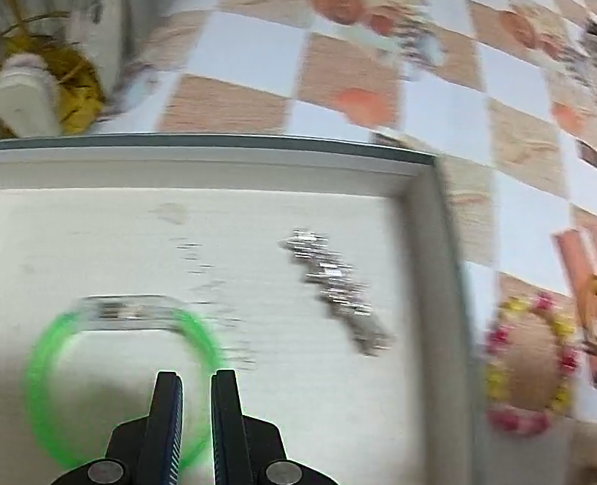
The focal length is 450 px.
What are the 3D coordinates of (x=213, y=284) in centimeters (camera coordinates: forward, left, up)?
(18.5, 3.5, -1.7)

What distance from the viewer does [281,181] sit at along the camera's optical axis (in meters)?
0.208

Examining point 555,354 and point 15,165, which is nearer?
point 15,165

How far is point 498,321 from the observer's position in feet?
0.690

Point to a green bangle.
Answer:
(47, 354)

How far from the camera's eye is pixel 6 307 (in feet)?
0.537

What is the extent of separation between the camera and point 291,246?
200 mm

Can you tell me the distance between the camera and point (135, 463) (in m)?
0.078

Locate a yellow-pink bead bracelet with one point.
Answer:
[529, 362]

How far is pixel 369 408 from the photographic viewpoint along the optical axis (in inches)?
6.93

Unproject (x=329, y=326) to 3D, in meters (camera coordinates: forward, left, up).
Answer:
(0.187, -0.014, -0.035)

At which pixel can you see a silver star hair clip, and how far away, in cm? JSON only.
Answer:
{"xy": [332, 281], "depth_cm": 19.6}

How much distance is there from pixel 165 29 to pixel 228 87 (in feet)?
0.243

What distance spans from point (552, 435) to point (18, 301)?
266 mm

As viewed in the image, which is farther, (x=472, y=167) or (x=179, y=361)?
(x=472, y=167)

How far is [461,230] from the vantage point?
0.228 meters

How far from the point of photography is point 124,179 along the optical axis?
194mm

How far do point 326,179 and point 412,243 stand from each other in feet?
0.166

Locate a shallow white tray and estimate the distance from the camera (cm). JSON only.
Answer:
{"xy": [448, 238], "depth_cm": 18.4}

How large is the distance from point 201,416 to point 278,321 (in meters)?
0.050

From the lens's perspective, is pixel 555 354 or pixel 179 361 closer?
pixel 179 361
